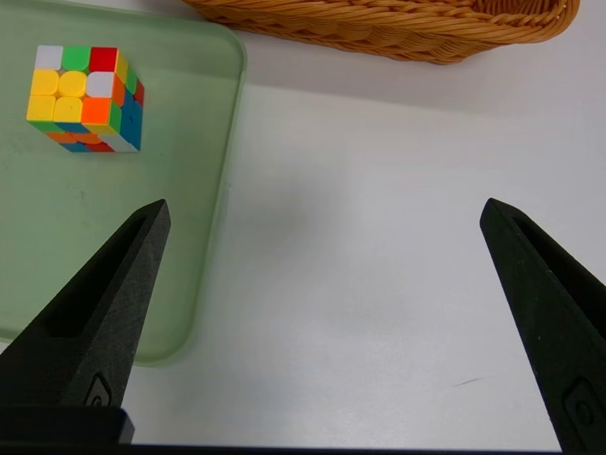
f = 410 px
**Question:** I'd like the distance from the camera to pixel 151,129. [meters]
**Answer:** The depth is 0.321 meters.

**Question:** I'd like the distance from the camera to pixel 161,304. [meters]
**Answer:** The depth is 0.297 meters.

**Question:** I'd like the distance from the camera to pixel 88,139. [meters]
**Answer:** The depth is 0.288 meters.

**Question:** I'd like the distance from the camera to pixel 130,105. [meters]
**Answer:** The depth is 0.299 meters.

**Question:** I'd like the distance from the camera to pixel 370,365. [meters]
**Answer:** The depth is 0.296 meters.

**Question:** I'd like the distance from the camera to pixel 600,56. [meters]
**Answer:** The depth is 0.351 meters.

